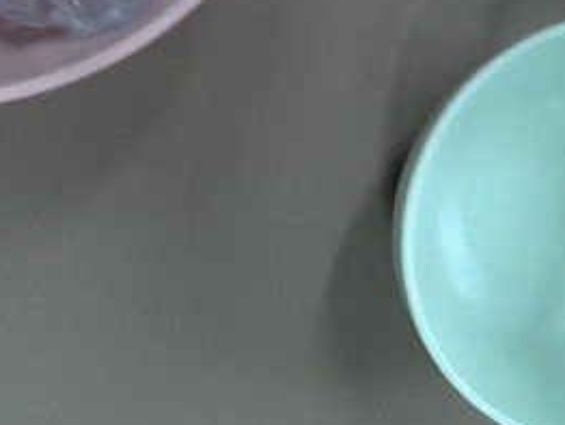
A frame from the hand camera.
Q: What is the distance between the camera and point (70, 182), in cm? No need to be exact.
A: 34 centimetres
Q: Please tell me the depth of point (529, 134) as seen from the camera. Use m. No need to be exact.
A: 0.36 metres
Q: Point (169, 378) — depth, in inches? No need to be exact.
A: 14 inches
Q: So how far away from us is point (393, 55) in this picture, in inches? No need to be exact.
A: 14 inches
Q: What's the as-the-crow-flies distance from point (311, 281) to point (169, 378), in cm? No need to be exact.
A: 6 centimetres
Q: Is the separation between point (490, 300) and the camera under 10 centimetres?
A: nope
